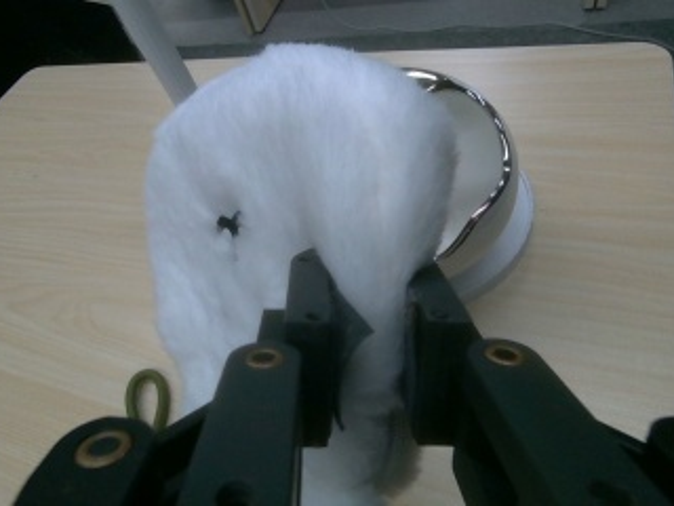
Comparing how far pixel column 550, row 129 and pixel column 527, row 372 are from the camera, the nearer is pixel column 527, row 372.
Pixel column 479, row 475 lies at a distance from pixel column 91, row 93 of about 661 mm.
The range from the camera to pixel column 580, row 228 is 320 mm.
